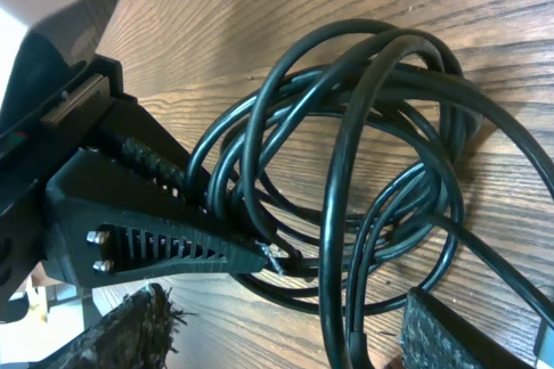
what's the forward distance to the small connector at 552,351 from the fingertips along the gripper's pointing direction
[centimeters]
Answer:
About 2 centimeters
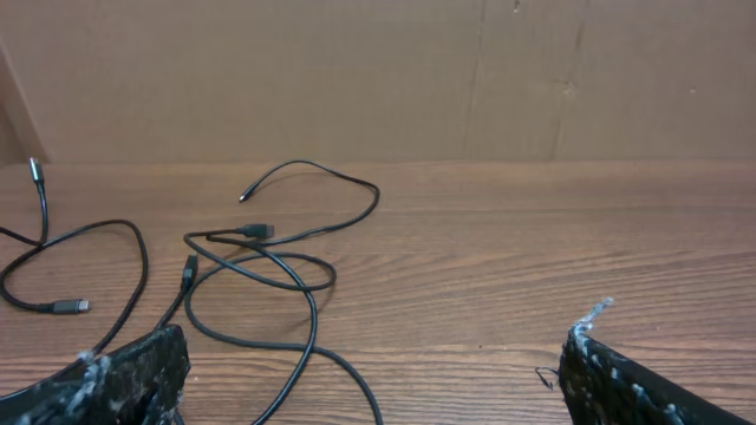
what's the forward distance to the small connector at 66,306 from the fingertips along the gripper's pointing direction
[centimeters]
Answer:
About 19 centimeters
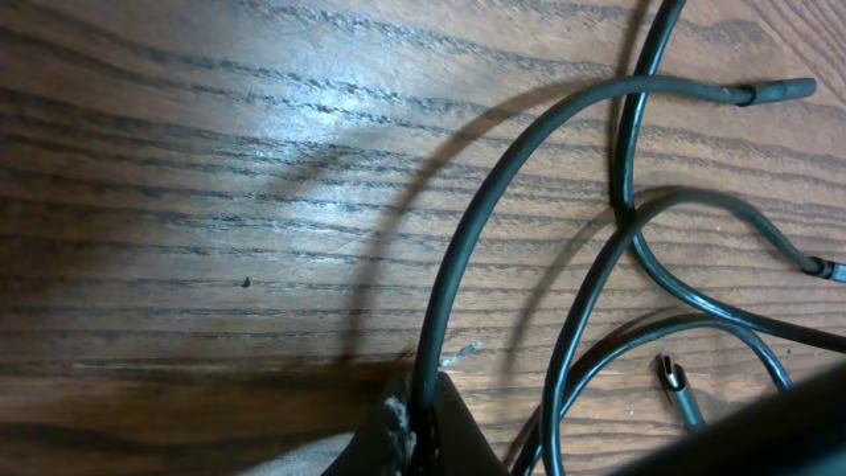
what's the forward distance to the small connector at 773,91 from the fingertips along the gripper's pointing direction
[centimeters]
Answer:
About 8 centimeters
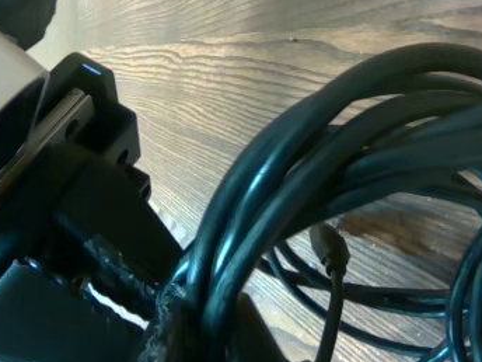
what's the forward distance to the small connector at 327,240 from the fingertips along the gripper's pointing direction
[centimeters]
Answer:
About 9 centimeters
